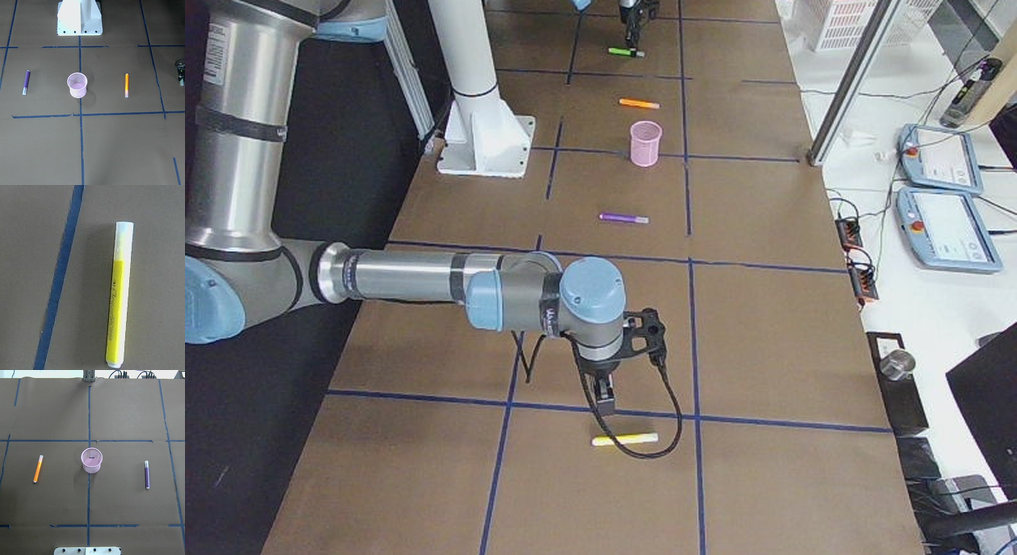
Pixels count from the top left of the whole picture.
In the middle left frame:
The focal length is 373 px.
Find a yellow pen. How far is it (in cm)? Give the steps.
Position in the image: (118, 294)
Edges: (114, 367), (124, 222)
Size in pixels = √((124 - 114)² + (367 - 222)²) = 145 px
Physical size ≈ 13.4 cm
Distance = focal length · physical size / size in pixels = 373 · 13.4 / 145 = 34.5 cm
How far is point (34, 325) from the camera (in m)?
0.354
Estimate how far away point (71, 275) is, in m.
0.354
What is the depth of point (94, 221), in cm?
35.5
